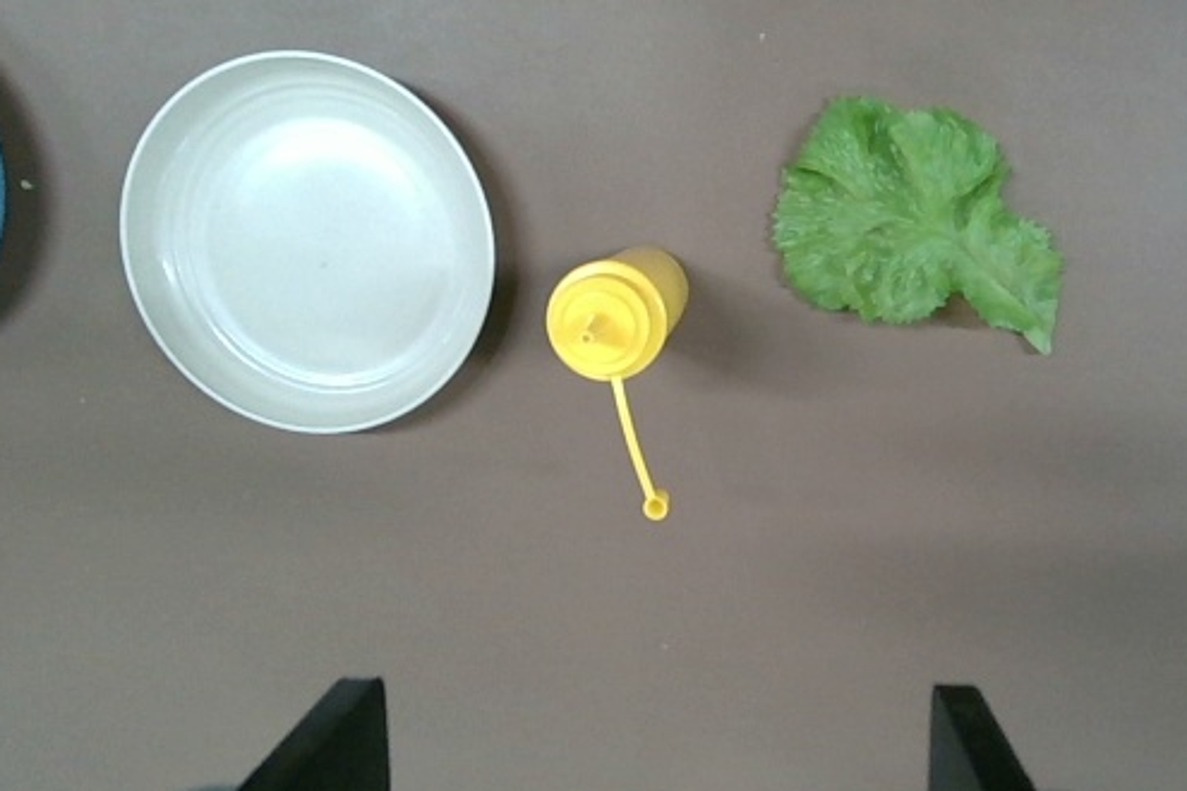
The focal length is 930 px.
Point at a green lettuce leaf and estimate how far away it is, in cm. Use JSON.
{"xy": [895, 221], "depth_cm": 48.0}
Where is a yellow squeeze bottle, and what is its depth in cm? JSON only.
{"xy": [612, 315], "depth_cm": 35.3}
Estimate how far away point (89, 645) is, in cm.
55.8
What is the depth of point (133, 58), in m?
0.491
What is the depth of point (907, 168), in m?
0.470
